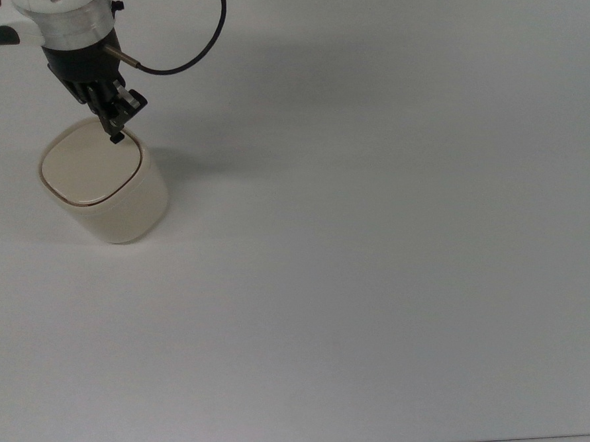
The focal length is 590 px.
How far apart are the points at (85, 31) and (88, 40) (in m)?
0.01
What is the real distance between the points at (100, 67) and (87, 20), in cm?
6.7
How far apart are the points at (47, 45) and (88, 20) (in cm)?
5.1
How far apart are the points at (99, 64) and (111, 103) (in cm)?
9.0
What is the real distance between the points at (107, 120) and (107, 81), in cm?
9.4
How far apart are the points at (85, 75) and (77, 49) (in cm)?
3.2
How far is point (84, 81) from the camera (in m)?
0.62
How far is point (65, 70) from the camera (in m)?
0.61
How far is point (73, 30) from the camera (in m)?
0.56
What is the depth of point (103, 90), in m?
0.65
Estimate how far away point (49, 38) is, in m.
0.56
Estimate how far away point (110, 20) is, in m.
0.58
